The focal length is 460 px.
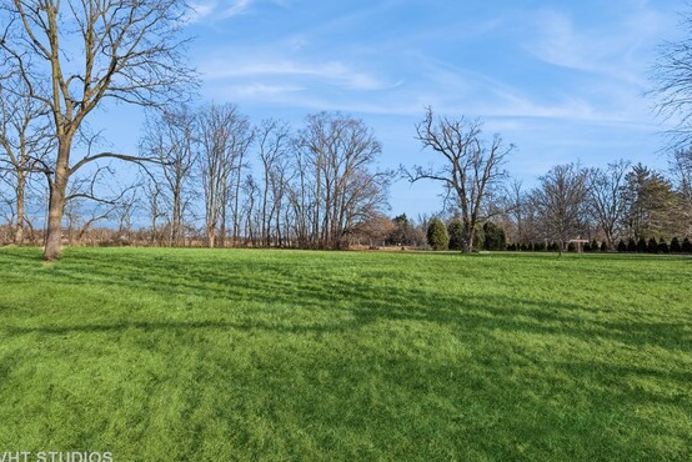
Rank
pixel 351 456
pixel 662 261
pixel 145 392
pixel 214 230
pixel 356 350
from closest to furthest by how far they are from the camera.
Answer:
pixel 351 456, pixel 145 392, pixel 356 350, pixel 662 261, pixel 214 230

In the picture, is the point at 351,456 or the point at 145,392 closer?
the point at 351,456

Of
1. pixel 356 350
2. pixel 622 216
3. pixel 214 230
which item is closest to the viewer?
pixel 356 350

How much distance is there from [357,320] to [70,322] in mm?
4301

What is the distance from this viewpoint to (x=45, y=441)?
420 centimetres

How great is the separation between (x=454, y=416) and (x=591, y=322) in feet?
13.0

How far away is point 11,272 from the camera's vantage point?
34.1 feet

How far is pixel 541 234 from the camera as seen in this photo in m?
57.4

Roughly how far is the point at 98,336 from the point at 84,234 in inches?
1043

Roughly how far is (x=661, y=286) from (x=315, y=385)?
8723mm

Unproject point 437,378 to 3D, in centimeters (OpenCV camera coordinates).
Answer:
(105, 170, 539)

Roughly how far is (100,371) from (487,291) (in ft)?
22.2

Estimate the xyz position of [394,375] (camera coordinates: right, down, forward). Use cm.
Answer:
(55, 167, 542)

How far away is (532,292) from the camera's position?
910cm

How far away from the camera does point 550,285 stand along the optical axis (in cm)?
989

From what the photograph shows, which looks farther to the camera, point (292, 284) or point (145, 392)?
point (292, 284)

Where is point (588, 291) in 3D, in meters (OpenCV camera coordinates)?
(4.84, 1.21, 9.39)

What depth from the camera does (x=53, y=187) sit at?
1326 cm

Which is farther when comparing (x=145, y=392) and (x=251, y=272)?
(x=251, y=272)

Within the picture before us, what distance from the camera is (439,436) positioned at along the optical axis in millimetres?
4318

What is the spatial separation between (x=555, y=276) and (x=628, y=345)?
4.66 meters

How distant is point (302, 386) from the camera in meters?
5.13

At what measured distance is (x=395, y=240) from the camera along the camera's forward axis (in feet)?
252
